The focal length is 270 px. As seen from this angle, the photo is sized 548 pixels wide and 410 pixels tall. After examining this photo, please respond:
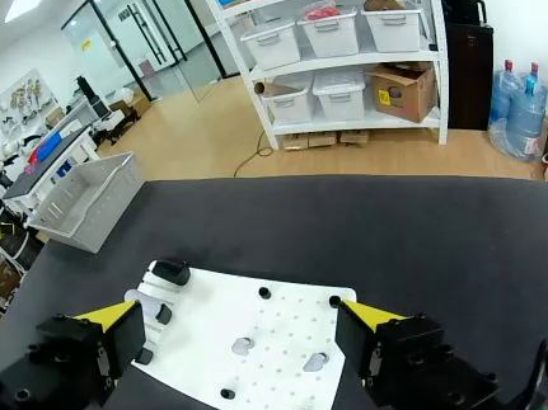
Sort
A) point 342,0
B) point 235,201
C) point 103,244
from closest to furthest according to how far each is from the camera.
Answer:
1. point 235,201
2. point 103,244
3. point 342,0

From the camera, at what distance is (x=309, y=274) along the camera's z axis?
0.991 feet

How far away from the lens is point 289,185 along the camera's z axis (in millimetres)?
417

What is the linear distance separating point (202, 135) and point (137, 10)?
258.4 centimetres

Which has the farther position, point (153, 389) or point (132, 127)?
point (132, 127)

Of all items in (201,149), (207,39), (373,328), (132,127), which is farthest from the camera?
(132,127)

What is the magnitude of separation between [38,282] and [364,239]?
2.321 feet

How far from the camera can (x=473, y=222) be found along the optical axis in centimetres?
26.9

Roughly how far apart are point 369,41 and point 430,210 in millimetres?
1379

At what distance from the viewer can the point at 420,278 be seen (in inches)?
9.93

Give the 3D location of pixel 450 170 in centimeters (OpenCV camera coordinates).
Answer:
(98.4, -19.3, 124.9)

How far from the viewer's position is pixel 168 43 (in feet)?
9.997

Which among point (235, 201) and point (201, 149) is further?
point (201, 149)

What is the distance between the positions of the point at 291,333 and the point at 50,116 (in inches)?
189.08

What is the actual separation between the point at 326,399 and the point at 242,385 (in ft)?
0.279

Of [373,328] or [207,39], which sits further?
[207,39]

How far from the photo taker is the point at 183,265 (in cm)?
31.6

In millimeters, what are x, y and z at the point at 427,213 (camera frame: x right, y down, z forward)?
(196, 10, 303)

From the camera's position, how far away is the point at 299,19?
116.8cm

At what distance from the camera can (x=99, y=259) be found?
43.6 cm

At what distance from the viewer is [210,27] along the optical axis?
2.944 meters

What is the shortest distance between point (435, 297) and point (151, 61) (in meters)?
4.541

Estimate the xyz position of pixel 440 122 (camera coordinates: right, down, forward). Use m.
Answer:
(0.992, -0.486, 1.314)
